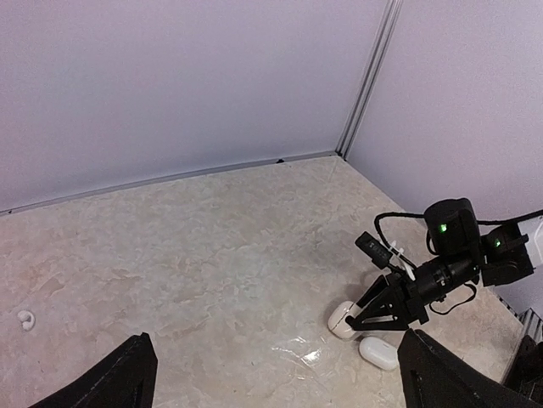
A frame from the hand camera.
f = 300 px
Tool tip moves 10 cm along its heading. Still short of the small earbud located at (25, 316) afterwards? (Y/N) Y
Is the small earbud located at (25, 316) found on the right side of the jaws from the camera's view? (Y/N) N
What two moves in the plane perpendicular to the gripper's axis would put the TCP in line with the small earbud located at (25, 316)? left 33.9 cm; down 17.9 cm
